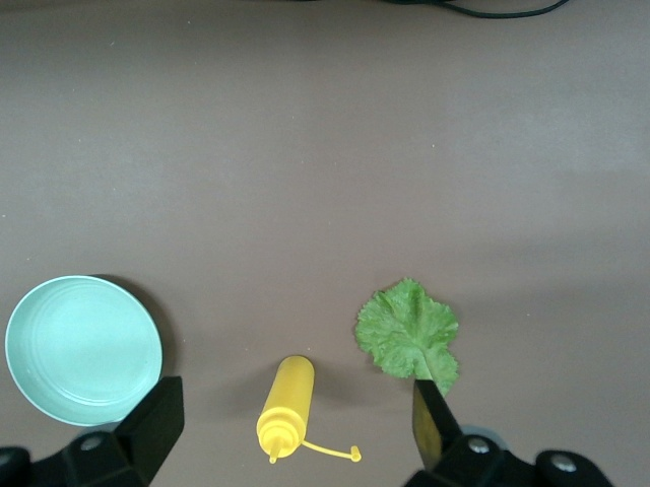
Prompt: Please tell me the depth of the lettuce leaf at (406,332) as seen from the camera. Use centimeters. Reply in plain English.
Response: That's 49.0 cm.

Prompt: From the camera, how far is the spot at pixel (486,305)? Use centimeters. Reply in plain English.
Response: About 49.4 cm from the camera.

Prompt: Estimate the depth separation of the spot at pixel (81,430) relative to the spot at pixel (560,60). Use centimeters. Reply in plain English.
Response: Just about 7.4 cm.

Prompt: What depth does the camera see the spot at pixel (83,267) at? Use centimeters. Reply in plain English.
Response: Maybe 50.4 cm.

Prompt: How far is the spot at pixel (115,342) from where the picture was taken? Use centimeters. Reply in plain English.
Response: About 50.9 cm from the camera.

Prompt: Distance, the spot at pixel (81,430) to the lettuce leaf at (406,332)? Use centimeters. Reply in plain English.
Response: approx 46.0 cm

